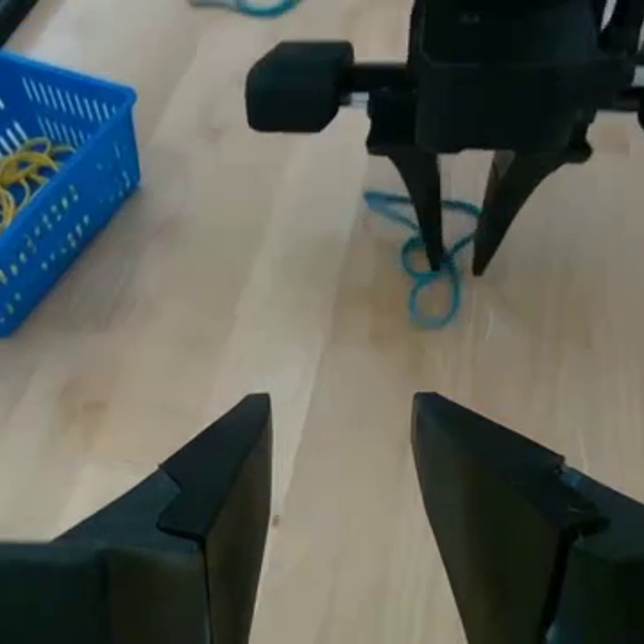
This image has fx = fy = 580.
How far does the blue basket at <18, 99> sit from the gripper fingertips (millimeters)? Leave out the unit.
336

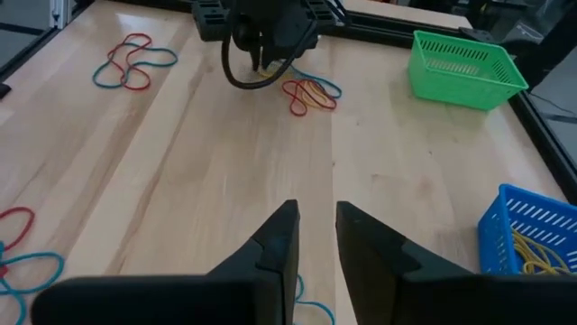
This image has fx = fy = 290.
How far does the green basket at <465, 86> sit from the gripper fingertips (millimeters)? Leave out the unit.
416

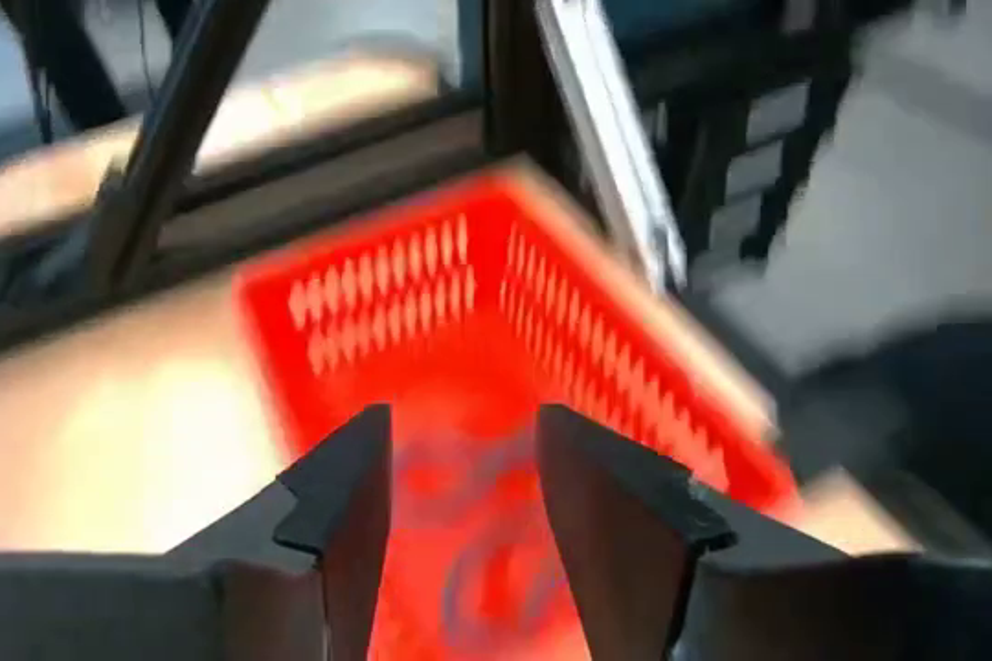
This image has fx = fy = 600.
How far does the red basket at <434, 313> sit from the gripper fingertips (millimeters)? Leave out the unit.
143

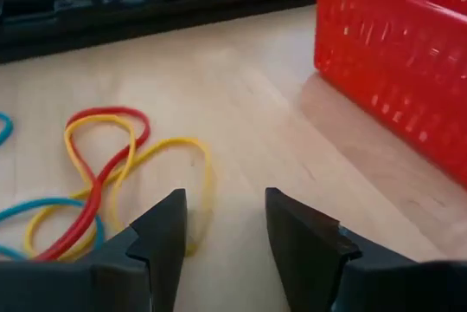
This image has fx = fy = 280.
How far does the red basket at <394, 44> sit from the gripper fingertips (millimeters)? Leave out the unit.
108

